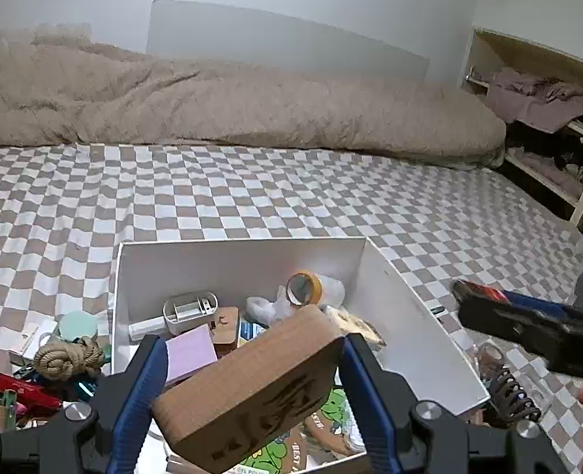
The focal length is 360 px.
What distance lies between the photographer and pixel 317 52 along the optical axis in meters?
1.23

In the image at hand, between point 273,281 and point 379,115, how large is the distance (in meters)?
0.83

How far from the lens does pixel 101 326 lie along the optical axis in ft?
1.25

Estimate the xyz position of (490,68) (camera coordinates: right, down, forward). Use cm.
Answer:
(102.4, -84.1, 145.2)

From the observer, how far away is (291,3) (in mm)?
1091

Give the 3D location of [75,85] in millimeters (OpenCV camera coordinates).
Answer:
(-557, -413, 756)

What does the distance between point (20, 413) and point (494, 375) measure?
548 mm

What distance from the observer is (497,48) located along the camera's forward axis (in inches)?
54.60

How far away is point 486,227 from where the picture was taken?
0.88 metres

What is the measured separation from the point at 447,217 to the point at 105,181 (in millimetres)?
831

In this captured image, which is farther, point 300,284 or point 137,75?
point 137,75

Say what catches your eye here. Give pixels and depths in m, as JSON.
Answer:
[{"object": "rumpled beige duvet", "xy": [225, 107], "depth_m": 0.951}]

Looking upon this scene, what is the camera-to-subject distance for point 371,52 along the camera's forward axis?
1295 millimetres

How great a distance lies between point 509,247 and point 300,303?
68.6 centimetres

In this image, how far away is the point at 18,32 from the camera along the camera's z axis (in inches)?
27.88

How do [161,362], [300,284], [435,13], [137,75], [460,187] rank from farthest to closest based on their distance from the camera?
[435,13]
[460,187]
[137,75]
[300,284]
[161,362]

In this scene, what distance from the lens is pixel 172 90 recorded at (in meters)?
0.91

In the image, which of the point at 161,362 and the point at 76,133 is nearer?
the point at 161,362
